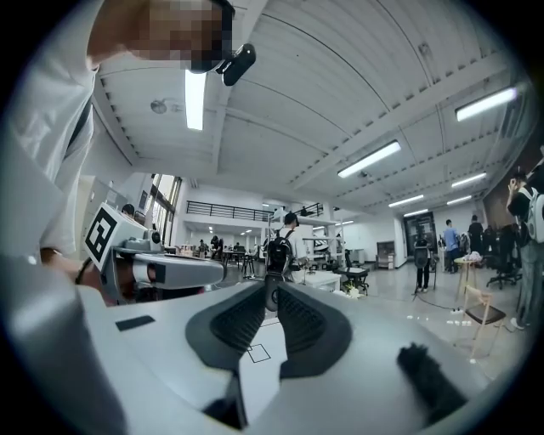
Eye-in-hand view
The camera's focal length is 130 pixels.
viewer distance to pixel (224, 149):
7 feet
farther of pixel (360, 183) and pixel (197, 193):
pixel (197, 193)
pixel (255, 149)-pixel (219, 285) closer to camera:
pixel (255, 149)
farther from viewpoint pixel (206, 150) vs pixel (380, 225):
pixel (380, 225)
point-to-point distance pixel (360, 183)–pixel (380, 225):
10 feet
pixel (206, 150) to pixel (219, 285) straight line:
10 feet
